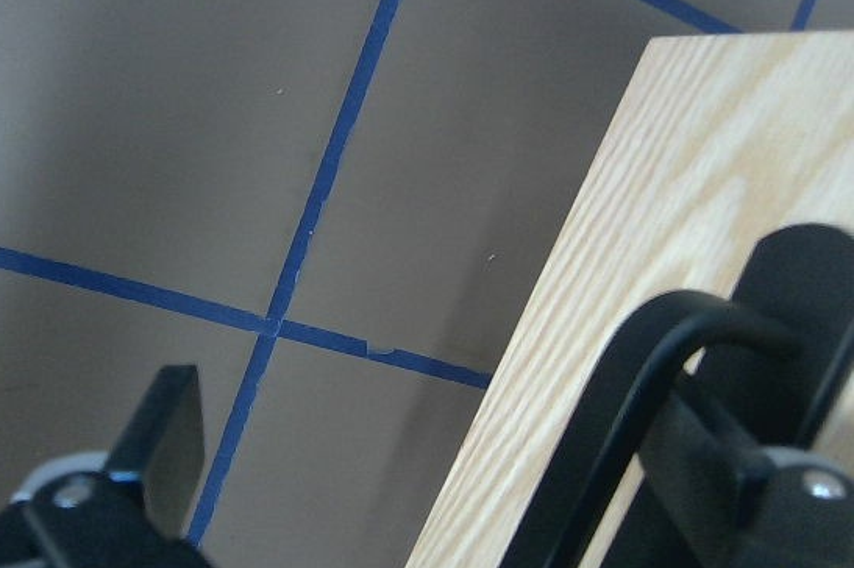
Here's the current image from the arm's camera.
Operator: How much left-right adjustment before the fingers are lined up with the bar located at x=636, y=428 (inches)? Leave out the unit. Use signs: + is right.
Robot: 1.5
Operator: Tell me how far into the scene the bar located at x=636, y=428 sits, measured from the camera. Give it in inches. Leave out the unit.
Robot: 5.3
